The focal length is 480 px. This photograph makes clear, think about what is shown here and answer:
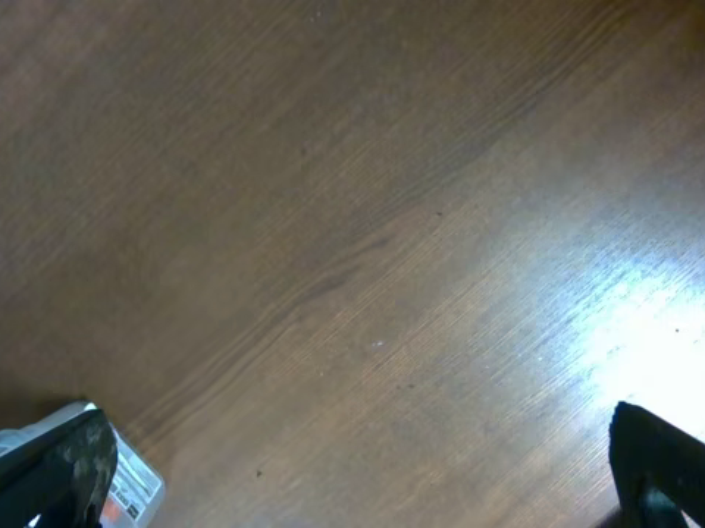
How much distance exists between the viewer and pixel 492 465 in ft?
1.348

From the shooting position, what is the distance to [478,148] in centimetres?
39.0

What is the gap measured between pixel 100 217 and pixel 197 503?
0.850 ft

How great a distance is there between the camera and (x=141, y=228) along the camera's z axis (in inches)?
15.39

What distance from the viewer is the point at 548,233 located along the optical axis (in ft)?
1.302

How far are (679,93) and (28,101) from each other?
0.533 meters

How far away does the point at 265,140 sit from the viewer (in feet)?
1.271

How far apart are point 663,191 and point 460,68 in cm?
19.6

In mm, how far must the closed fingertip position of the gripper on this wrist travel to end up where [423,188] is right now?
318

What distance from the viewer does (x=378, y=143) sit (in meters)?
0.389

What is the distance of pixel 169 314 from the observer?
0.396 meters

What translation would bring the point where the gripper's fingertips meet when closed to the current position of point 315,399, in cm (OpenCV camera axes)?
(-3.0, 8.1, 31.0)

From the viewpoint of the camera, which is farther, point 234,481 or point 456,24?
point 234,481

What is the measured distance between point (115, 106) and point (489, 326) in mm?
359

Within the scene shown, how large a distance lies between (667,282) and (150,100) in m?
0.455

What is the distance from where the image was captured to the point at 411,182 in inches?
15.43

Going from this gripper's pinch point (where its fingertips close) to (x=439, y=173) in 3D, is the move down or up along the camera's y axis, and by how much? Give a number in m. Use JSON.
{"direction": "up", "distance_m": 0.108}

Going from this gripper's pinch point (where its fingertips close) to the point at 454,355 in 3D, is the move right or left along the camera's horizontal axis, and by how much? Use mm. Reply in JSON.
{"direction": "right", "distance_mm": 88}

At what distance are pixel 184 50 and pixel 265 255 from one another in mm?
179

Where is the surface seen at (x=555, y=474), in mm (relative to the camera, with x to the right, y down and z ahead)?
(175, 182, 412)

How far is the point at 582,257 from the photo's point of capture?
15.71 inches

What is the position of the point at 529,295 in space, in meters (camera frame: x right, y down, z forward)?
(0.148, 0.026, 0.401)

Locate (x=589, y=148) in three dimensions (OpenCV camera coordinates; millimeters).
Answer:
(194, -95, 392)
